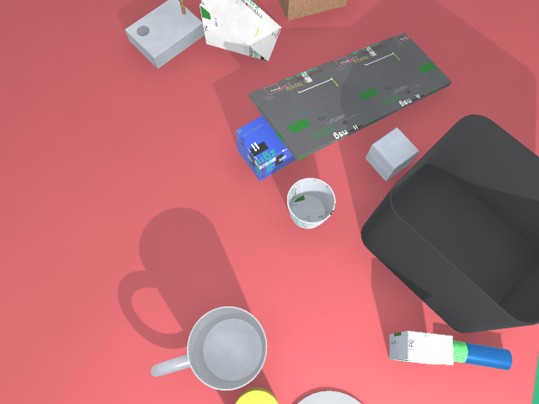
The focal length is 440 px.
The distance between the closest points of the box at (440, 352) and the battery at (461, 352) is 0.008 metres.
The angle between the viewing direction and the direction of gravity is 20°.
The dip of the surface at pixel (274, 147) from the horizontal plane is 0°.
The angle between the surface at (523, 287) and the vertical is 0°.
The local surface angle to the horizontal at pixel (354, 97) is 14°.
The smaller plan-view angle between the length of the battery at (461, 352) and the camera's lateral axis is 9°.
